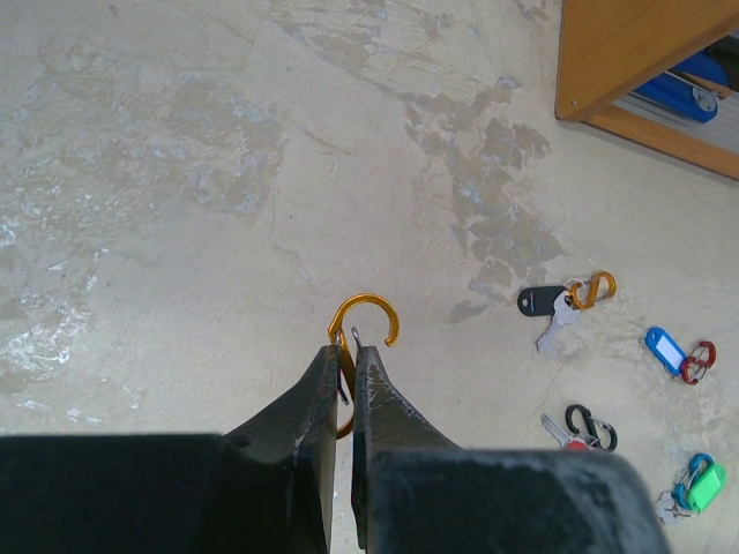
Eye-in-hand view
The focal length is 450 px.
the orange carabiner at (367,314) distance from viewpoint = 30.0 cm
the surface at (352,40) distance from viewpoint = 31.8 cm
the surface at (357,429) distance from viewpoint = 8.2 cm
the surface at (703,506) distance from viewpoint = 36.3 cm
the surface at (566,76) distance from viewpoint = 36.2 cm
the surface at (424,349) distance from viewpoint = 31.0 cm
